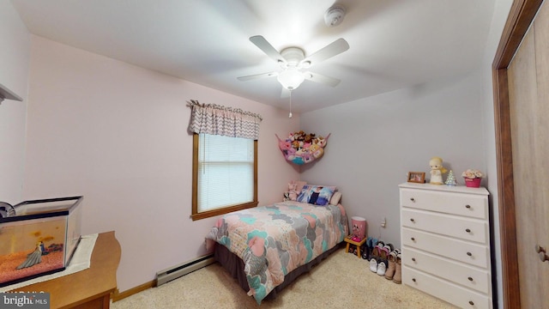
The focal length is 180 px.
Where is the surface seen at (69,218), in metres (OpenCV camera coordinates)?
(-1.10, 0.34, 0.98)

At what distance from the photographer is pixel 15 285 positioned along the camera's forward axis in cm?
78

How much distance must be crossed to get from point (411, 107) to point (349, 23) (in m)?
1.77

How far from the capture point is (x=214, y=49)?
1.64 metres

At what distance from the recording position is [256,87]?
250cm

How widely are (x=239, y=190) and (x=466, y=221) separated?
2588 millimetres

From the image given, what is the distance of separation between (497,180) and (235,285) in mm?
2531

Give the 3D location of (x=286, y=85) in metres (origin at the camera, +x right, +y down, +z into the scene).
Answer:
(0.11, -0.63, 1.66)

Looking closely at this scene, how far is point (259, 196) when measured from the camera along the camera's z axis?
307cm

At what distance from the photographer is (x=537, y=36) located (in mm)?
846

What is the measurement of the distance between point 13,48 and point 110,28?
587 mm

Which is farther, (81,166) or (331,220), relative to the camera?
(331,220)

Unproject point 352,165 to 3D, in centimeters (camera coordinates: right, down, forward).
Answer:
(128, 18, 302)

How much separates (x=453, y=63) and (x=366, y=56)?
0.95 meters

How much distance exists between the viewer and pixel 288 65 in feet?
5.33

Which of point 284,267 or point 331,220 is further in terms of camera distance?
point 331,220

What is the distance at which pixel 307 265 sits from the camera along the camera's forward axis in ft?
7.26

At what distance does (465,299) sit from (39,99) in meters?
4.09

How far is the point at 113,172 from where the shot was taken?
183 cm

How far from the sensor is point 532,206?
94 cm

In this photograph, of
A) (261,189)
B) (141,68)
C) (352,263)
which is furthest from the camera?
(261,189)

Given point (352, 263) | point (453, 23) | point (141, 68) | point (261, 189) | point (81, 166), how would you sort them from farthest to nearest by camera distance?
1. point (261, 189)
2. point (352, 263)
3. point (141, 68)
4. point (81, 166)
5. point (453, 23)

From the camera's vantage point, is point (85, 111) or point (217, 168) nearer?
point (85, 111)
